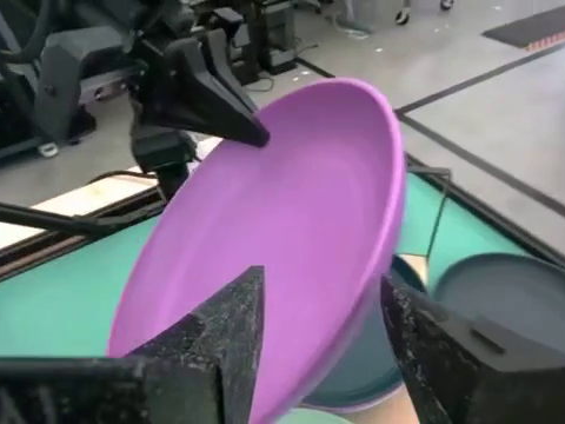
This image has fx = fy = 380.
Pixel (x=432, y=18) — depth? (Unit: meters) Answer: 3.36 metres.
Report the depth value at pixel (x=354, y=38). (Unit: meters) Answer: The camera is 3.21 metres from pixel (x=354, y=38).
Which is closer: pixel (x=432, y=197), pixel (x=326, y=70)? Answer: The nearer one is pixel (x=432, y=197).
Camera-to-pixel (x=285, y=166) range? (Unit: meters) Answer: Roughly 0.24 metres.
